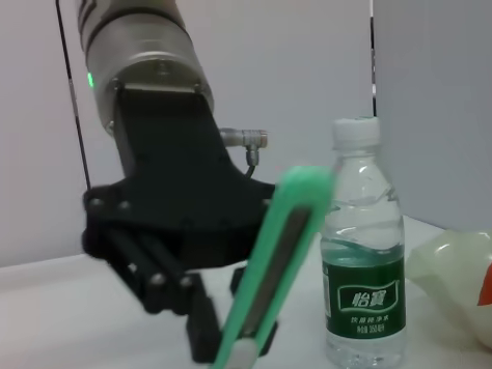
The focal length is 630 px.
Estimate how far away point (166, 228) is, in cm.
27.4
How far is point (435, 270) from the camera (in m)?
0.559
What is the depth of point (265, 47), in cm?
82.6
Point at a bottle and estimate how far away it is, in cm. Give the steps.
Position in the image: (362, 246)
Edge pixels: (321, 247), (403, 245)
Apparent size = sqrt((403 - 321)**2 + (247 - 245)**2) = 82 px
Physical size ~ 5.7 cm
Distance from the camera = focal length * physical size / apparent size = 630 * 5.7 / 82 = 43.8 cm
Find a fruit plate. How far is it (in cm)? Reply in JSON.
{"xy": [449, 264], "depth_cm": 57.2}
